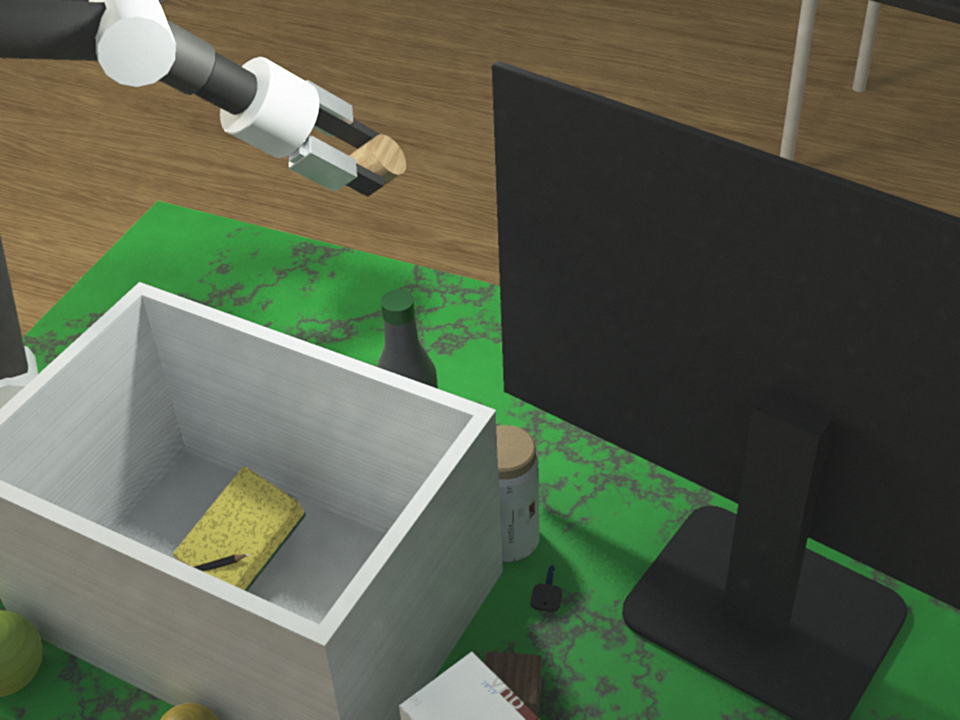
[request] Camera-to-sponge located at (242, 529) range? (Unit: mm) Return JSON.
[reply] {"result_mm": 1196}
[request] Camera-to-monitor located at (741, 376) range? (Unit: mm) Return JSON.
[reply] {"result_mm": 1021}
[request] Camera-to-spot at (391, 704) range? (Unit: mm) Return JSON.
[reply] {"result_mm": 1082}
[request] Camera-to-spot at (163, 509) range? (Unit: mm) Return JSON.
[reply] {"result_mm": 1308}
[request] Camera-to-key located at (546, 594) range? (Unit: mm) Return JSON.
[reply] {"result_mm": 1214}
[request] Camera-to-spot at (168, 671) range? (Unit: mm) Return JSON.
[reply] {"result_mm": 1102}
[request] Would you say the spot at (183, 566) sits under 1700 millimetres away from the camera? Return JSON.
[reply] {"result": true}
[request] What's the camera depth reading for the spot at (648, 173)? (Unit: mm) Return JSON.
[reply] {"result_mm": 954}
